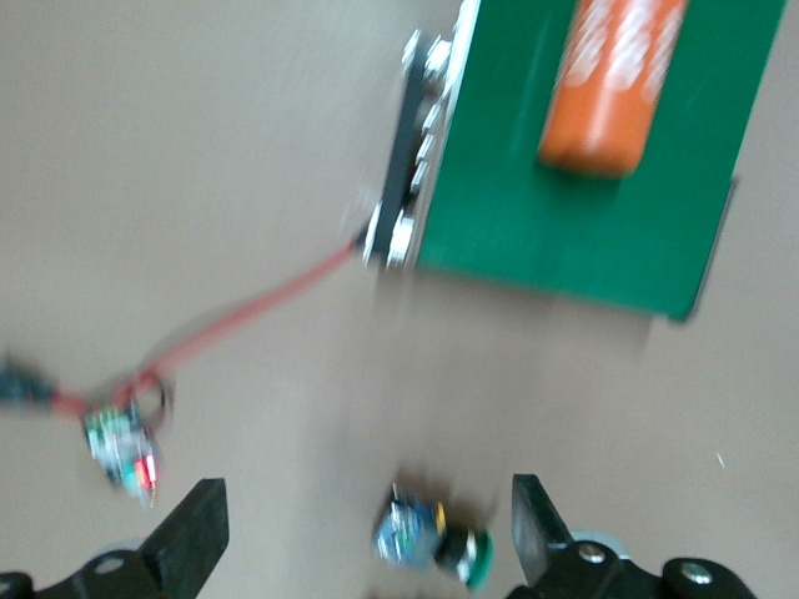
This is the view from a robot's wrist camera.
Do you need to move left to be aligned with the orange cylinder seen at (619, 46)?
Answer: nope
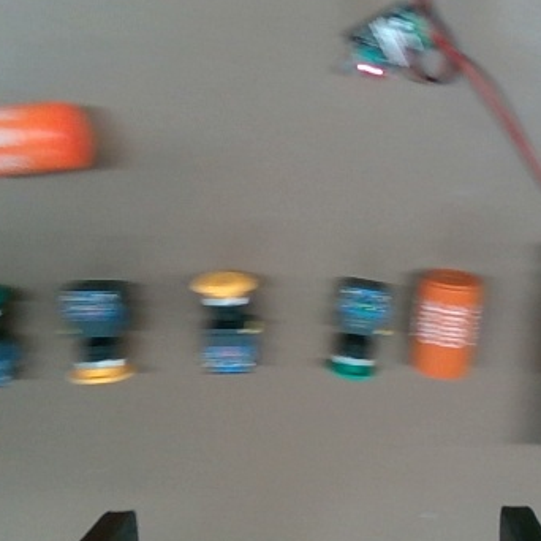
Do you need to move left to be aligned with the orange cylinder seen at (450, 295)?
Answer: nope
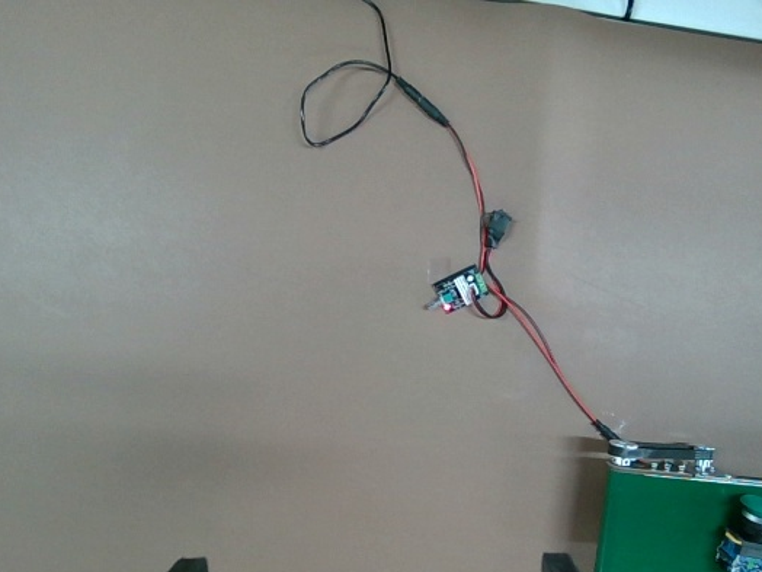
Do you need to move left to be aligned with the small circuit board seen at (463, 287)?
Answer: nope
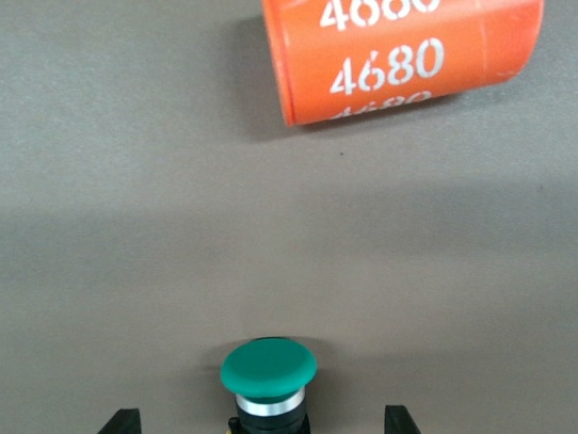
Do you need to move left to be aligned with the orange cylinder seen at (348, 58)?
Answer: nope
